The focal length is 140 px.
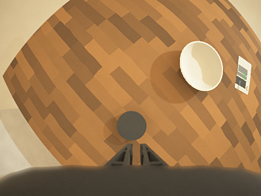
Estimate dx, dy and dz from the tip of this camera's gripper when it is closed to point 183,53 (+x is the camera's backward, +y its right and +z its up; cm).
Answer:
(-10.5, 9.3, 13.4)

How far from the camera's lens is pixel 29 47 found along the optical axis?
0.818ft

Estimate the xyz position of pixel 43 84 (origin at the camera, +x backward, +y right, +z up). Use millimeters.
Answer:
(-249, -185, 28)

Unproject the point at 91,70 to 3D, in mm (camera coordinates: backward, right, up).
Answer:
(-251, -75, 52)

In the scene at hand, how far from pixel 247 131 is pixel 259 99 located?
0.317 feet

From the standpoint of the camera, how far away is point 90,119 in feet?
0.820

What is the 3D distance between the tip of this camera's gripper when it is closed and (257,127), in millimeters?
365

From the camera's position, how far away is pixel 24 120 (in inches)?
16.80

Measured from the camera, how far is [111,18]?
0.252 meters

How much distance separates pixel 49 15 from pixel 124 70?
4.817 ft

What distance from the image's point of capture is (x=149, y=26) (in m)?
0.252

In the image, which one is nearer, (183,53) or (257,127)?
(183,53)

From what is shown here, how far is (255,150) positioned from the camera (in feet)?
0.833

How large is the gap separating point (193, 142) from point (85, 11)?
0.368 metres

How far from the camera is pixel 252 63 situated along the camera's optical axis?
255mm

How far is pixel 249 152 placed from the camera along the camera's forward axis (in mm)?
254

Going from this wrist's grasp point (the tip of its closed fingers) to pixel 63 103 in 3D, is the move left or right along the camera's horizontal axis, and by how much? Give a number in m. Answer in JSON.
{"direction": "left", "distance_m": 0.140}

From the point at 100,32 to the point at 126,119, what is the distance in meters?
0.179

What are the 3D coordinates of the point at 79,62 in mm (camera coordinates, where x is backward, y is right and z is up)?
(-250, -101, 70)

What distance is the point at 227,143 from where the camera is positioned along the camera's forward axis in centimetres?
25.3

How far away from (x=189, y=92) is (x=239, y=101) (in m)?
0.144

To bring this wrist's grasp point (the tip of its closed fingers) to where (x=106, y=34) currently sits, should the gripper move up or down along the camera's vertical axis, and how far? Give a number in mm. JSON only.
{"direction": "up", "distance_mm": 177}

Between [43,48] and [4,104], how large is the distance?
1.513 meters
